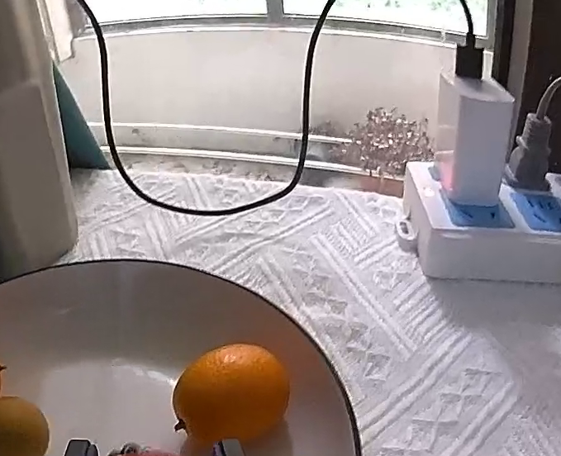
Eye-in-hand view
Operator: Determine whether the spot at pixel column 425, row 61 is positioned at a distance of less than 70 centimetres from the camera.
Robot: no
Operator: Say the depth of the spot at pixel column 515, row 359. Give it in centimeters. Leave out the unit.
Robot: 19.7
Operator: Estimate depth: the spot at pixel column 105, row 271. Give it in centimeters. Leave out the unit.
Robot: 19.8
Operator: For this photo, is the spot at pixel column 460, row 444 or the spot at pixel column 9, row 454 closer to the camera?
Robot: spot at pixel column 9, row 454
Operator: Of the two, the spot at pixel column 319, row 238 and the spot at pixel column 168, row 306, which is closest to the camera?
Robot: spot at pixel column 168, row 306
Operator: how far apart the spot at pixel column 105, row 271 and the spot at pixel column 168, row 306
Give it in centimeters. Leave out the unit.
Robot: 3.2
